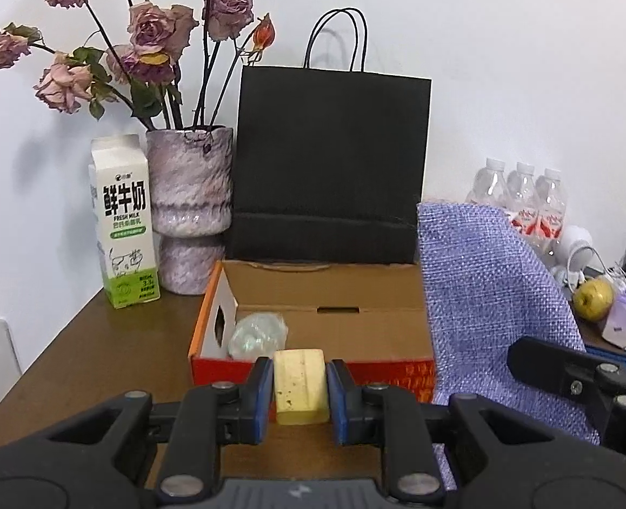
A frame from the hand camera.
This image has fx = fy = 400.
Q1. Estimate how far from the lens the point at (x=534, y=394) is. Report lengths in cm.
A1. 14.3

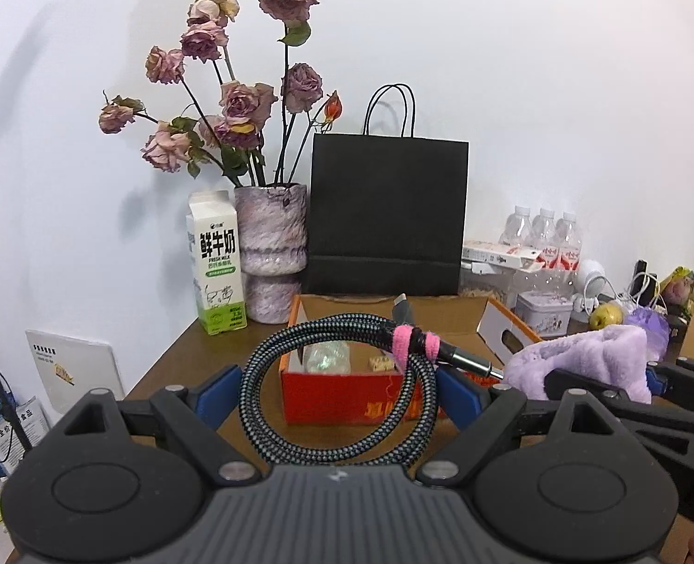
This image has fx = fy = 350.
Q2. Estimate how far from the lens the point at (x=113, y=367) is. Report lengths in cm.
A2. 78.7

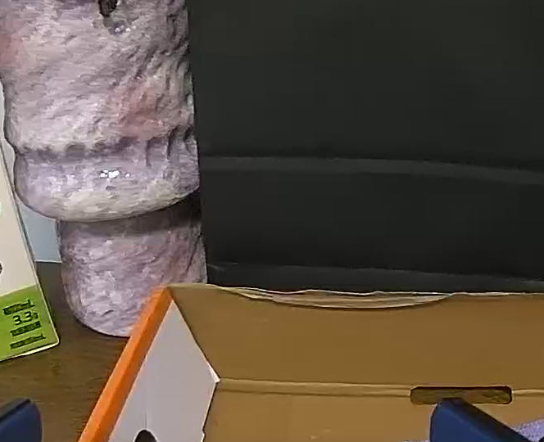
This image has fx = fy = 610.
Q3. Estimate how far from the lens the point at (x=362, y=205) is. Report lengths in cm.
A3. 31.8

